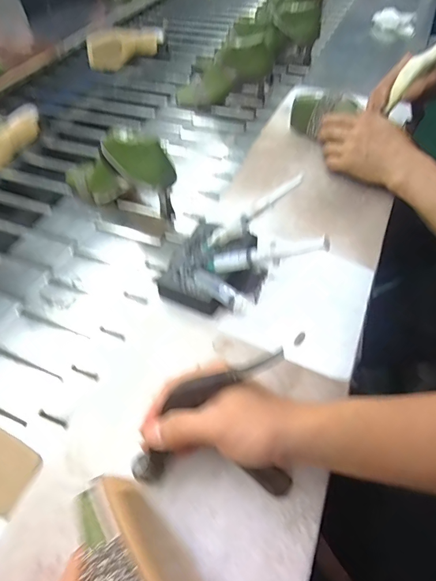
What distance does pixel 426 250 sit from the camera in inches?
26.73

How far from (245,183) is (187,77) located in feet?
1.88

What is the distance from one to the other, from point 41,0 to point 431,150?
5.190ft

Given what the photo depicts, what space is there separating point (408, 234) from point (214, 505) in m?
0.55

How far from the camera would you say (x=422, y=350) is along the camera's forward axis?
0.76 metres

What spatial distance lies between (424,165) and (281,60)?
685 millimetres

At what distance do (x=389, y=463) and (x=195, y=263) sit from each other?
29.8 centimetres

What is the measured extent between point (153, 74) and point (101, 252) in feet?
2.33

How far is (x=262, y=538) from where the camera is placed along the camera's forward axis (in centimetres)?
33.3

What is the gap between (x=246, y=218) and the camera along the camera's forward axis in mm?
504

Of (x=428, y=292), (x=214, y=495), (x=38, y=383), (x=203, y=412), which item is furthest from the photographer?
(x=428, y=292)

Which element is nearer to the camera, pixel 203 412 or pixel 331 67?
pixel 203 412

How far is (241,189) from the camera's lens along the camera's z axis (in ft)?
2.19

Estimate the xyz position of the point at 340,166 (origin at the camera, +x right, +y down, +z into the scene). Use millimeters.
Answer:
(195, -197, 635)

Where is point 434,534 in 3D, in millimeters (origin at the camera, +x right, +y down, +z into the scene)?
(239, 269, 439)

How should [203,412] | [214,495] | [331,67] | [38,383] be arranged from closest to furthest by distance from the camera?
1. [203,412]
2. [214,495]
3. [38,383]
4. [331,67]

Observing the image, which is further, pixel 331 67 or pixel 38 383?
pixel 331 67

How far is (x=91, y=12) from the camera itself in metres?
1.56

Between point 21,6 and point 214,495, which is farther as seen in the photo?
point 21,6

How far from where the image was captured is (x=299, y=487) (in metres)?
0.36

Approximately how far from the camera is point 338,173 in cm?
64.5

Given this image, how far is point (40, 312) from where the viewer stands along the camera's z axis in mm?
563

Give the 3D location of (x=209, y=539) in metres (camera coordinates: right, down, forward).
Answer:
(-0.007, 0.209, 0.333)
